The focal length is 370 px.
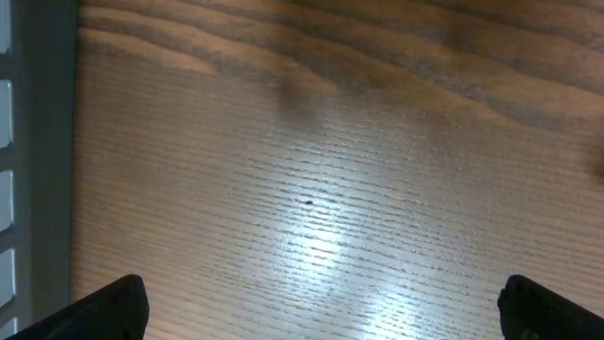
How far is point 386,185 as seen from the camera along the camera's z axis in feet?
0.57

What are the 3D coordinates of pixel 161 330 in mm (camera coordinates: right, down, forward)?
(-83, 95, 219)

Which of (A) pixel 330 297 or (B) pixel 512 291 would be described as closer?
(B) pixel 512 291

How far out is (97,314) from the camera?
0.266 feet

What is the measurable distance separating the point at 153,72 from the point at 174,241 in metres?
0.09

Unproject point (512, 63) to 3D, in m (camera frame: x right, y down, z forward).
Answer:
(0.090, -0.045, 0.150)

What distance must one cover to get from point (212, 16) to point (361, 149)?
0.09m

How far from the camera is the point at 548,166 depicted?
0.16m

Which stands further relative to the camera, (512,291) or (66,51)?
(66,51)

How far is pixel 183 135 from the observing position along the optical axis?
0.614ft

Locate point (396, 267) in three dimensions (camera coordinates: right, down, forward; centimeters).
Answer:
(4.8, 4.9, 18.2)

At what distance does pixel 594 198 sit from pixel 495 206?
42mm

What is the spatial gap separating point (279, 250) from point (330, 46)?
4.11 inches

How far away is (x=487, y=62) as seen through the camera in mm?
152

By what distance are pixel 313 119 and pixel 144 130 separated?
8.8 centimetres

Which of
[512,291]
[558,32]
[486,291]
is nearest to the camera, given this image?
[512,291]

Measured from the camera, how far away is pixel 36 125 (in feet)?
0.54

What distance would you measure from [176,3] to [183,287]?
0.15 m

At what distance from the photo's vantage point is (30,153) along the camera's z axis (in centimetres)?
16.2

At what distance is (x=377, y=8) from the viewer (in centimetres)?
15.6

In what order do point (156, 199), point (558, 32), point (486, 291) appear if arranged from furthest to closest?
point (156, 199) → point (486, 291) → point (558, 32)

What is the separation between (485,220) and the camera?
0.17 metres

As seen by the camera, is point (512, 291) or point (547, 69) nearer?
point (512, 291)
